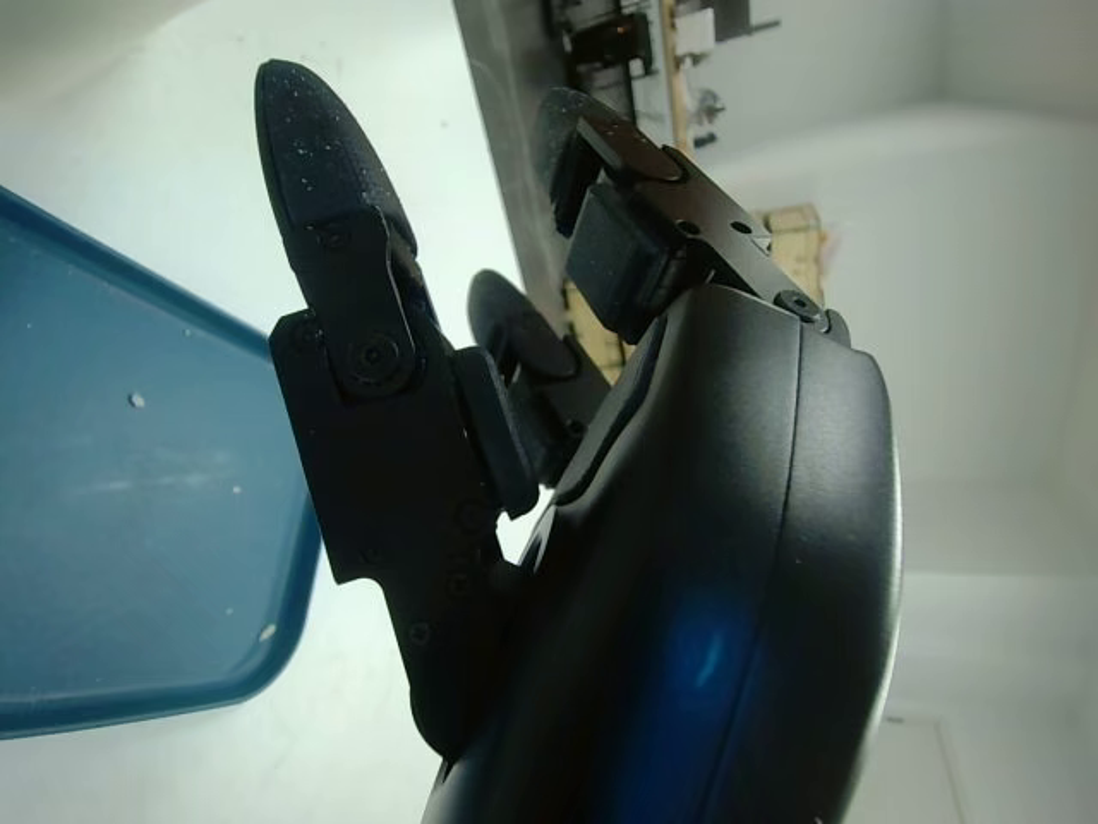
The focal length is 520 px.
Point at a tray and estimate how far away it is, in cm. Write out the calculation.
Location: (120, 517)
Edge pixels: (159, 277), (159, 716)
Size in pixels = 716 - 277 = 439 px
True size ~ 18.2 cm
Depth = focal length * true size / size in pixels = 520 * 18.2 / 439 = 21.6 cm
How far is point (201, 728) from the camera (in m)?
0.235
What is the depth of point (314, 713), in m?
0.297
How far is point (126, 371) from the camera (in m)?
0.201
